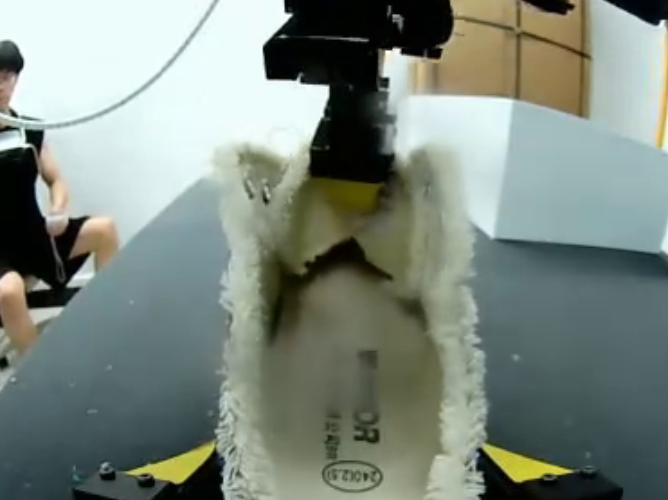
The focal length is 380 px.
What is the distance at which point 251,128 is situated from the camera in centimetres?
143.4

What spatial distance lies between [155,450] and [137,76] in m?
1.631

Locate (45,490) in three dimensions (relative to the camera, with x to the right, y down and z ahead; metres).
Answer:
(-0.116, 0.085, 0.094)

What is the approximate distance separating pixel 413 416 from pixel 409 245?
63 mm

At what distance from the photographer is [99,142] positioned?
1.400 m

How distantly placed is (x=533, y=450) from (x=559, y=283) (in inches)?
7.49

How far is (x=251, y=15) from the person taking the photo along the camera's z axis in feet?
4.161

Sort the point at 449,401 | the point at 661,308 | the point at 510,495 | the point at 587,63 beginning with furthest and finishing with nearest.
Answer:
the point at 587,63 > the point at 661,308 > the point at 449,401 > the point at 510,495

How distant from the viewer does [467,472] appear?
7.6 centimetres

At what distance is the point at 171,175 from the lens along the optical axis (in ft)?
4.852

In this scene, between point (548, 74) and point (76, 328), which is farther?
point (548, 74)

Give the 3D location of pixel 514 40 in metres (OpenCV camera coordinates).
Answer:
(0.678, -0.865, 1.225)

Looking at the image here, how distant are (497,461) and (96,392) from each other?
0.571ft

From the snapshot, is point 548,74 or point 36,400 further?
point 548,74

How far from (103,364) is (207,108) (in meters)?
1.427

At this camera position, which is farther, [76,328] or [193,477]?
[76,328]

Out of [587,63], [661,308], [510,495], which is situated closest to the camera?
[510,495]

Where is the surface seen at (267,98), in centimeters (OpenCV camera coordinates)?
(-25.9, -60.1, 139.6)

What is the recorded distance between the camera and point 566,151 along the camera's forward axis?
1.073ft

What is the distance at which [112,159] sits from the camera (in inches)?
56.32

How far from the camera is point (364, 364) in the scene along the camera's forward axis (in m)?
0.129

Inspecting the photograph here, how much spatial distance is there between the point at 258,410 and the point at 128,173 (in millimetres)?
1663

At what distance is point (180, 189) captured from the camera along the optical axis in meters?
1.501
